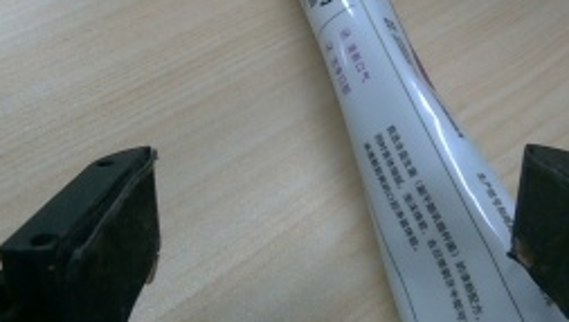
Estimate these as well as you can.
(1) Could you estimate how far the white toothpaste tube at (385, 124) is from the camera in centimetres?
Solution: 13.5cm
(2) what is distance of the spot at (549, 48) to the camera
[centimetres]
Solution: 18.9cm
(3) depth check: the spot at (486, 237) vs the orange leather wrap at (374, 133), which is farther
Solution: can't see any orange leather wrap
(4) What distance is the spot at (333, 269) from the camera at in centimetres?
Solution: 13.7cm
